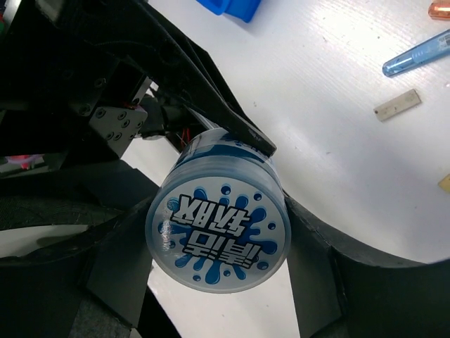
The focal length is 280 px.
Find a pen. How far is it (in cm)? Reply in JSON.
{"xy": [434, 48], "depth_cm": 33.8}
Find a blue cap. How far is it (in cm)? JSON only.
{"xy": [246, 12], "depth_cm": 47.3}
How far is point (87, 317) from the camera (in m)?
0.076
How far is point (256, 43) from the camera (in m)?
0.499
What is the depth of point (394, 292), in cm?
4.9
